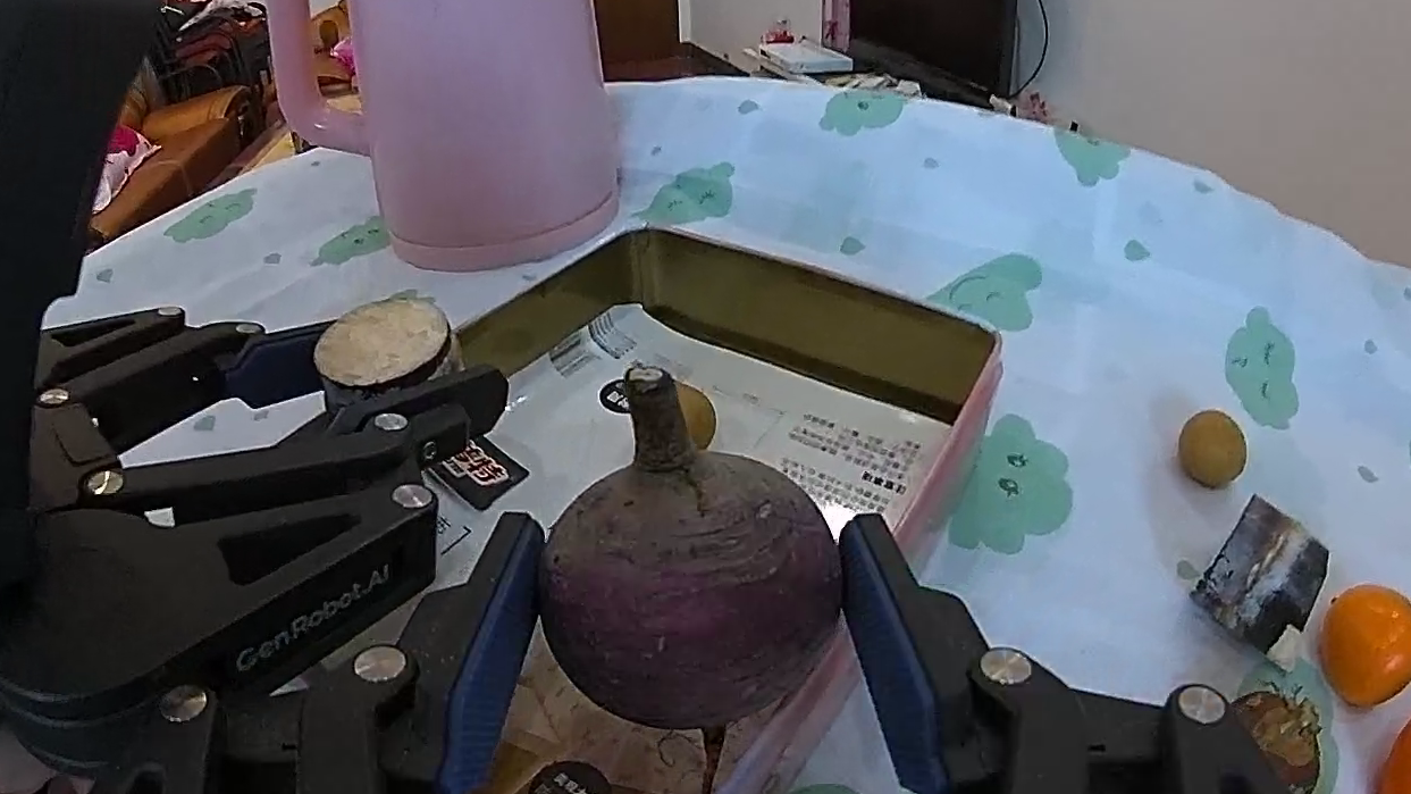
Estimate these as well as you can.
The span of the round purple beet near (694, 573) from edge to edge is 4.6 cm.
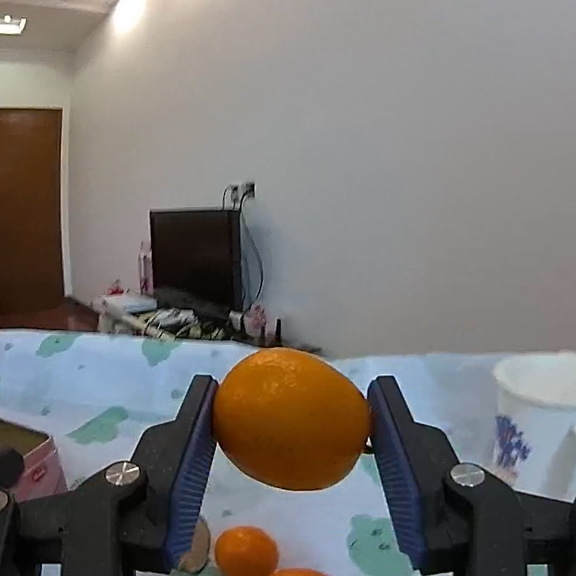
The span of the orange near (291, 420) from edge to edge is 3.8 cm.
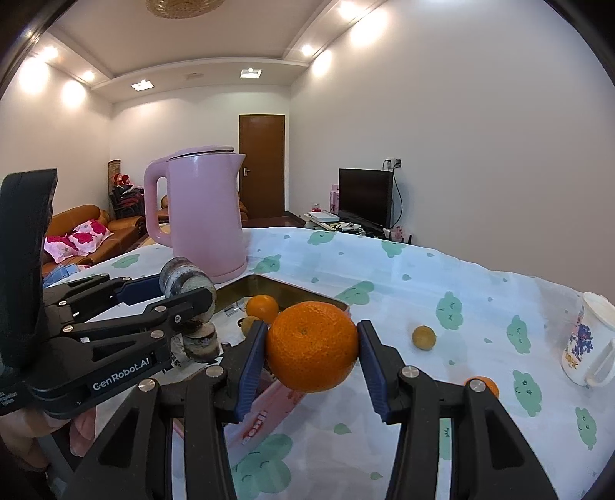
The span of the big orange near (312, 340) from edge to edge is 4.3 cm.
